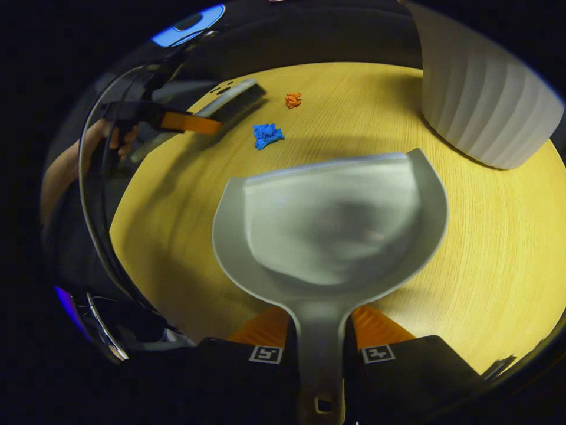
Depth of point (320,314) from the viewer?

Looks like 96 mm.

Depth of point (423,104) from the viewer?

Looks like 156 mm.

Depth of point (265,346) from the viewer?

Looks like 72 mm.

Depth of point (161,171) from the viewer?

Looks like 361 mm.

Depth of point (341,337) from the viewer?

Looks like 76 mm.

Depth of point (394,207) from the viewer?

Looks like 137 mm.

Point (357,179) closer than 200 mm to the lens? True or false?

true

